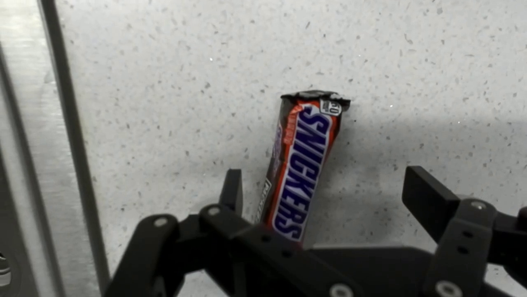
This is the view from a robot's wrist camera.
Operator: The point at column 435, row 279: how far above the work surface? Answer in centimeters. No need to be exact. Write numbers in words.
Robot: Twelve centimetres
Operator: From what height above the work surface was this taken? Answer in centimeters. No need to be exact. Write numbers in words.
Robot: Seventeen centimetres
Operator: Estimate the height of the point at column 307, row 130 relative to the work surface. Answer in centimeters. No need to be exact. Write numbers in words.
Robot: Two centimetres
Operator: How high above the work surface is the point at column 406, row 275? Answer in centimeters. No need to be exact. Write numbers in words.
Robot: Eleven centimetres
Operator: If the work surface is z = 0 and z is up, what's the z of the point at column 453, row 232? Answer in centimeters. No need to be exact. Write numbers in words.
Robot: Ten centimetres
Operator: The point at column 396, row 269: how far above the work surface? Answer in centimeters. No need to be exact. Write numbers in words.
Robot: Ten centimetres
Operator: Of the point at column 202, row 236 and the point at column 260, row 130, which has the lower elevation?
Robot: The point at column 260, row 130
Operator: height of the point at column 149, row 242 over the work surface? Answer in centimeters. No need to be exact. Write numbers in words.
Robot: Nine centimetres
